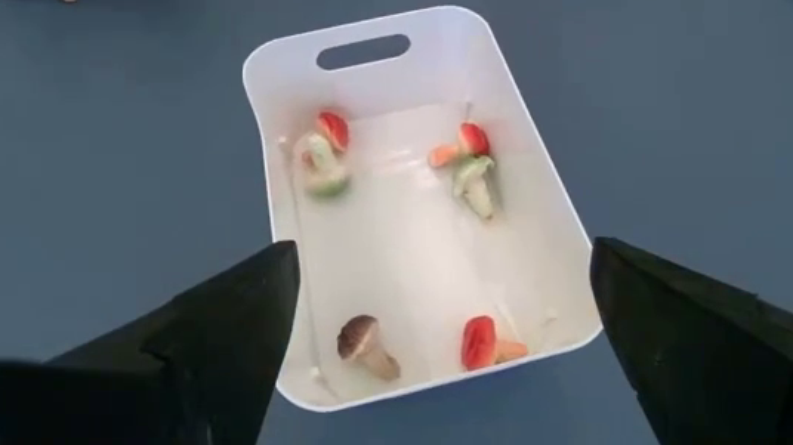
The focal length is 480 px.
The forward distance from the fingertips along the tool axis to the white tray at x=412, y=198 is one hundred eighty-four millimetres.
